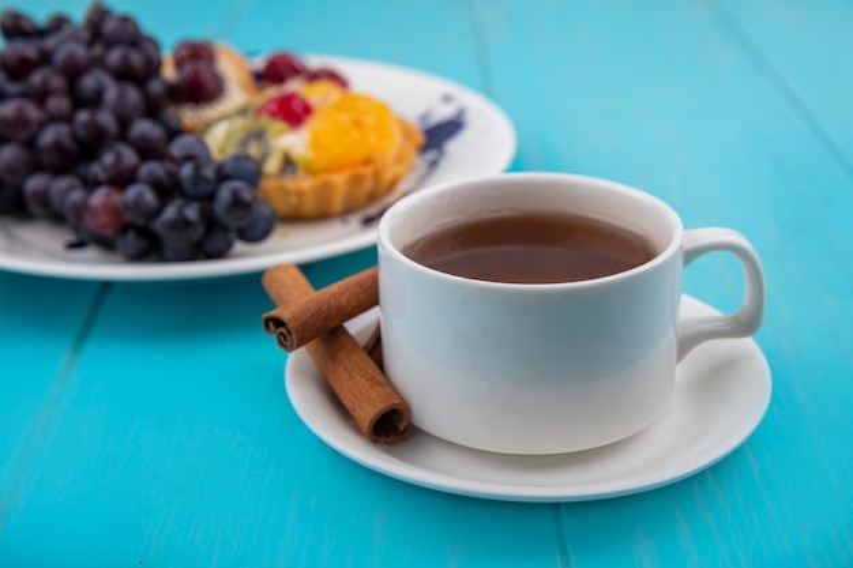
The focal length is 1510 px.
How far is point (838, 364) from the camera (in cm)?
49.9
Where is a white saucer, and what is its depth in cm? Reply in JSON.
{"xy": [579, 476], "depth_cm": 42.7}
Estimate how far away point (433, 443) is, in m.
0.44
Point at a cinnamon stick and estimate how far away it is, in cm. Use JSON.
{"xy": [345, 365], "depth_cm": 45.3}
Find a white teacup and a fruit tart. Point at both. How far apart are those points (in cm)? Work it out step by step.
White teacup: pixel (545, 326), depth ≈ 41.3 cm
Fruit tart: pixel (319, 145), depth ≈ 60.7 cm
Gap across the image ≈ 10.1 cm
Depth gap = 60.7 − 41.3 = 19.4 cm
Distance = √(gap across the image² + depth gap²) = √(10.1² + 19.4²) = 21.9 cm
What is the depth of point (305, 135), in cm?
61.0
